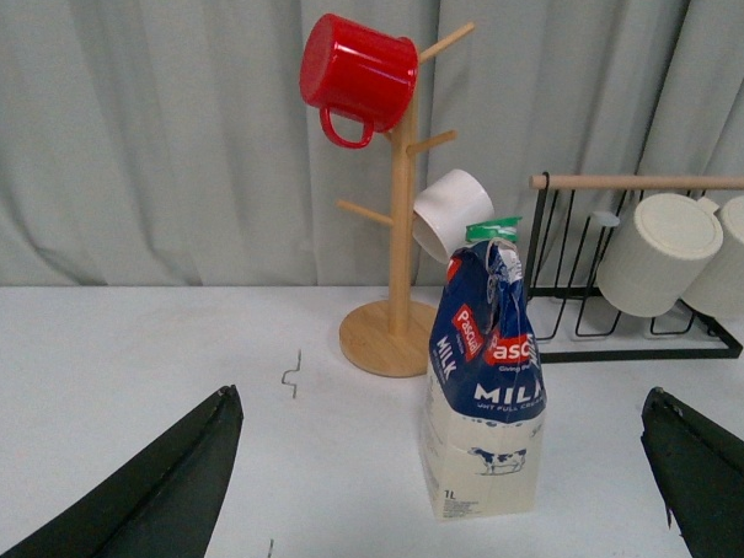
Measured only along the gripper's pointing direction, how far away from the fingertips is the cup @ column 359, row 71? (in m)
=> Approx. 0.304 meters
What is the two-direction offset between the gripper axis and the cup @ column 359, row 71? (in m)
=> 0.029 meters left and 0.028 meters up
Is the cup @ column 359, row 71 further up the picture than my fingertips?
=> Yes
